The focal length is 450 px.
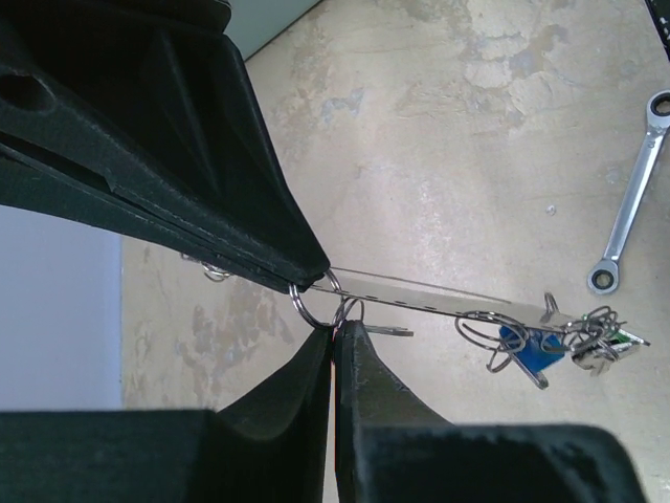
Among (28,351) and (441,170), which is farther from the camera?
(28,351)

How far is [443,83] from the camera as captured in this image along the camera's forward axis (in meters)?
0.391

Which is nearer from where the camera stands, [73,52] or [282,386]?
[282,386]

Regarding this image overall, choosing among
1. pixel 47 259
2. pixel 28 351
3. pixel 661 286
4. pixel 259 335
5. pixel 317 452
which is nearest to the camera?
pixel 317 452

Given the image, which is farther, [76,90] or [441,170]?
[441,170]

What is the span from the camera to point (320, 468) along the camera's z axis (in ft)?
0.298

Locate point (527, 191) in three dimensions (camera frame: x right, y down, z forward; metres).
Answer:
(0.145, -0.045, 0.329)

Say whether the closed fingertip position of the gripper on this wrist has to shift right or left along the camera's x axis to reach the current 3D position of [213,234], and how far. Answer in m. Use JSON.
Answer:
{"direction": "left", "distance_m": 0.034}

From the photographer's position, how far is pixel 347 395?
0.087 meters

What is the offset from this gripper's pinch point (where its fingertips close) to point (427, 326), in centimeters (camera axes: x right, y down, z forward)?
(7.4, 3.6, 21.5)

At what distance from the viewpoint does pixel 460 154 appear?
0.370 metres

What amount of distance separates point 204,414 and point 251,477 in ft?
0.053

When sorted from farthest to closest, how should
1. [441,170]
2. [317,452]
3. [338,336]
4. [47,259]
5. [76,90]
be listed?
1. [47,259]
2. [441,170]
3. [338,336]
4. [76,90]
5. [317,452]

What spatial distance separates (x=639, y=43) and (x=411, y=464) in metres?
0.371

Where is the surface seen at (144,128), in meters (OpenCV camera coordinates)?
(-0.048, -0.031, 0.117)

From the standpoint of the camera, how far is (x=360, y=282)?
412 millimetres

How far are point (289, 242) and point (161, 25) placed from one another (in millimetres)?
68

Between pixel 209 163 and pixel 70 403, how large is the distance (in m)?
0.653

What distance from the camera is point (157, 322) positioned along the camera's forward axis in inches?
24.21

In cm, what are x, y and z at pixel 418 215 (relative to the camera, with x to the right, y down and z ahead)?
(7.3, -3.1, 38.6)

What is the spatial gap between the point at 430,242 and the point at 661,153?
17.3 centimetres

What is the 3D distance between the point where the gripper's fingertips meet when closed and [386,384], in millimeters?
56

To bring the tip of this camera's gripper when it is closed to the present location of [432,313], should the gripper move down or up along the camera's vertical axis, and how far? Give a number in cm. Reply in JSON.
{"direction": "down", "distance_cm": 2.5}

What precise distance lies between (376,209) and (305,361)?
31.7 centimetres

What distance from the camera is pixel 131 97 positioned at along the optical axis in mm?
120

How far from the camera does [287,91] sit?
52.1 cm

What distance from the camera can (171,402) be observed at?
0.568 metres
